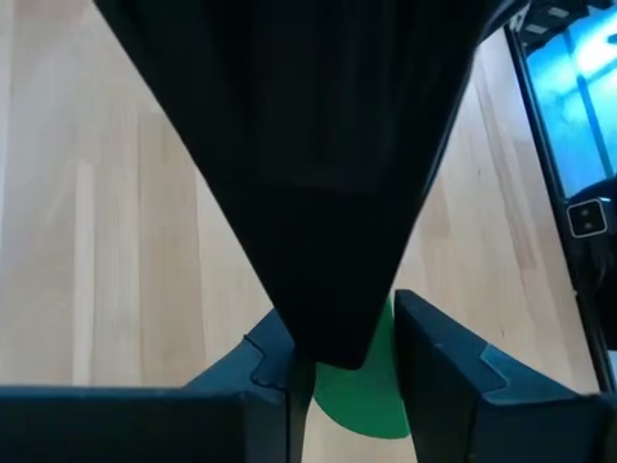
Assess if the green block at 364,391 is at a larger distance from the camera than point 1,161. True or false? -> false
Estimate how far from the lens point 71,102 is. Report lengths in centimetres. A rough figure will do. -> 37 centimetres
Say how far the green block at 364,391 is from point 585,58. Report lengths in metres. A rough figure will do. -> 3.01 metres
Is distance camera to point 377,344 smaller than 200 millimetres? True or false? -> true
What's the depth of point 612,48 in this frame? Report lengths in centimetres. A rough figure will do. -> 231 centimetres
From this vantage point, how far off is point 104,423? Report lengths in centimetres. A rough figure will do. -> 4 centimetres
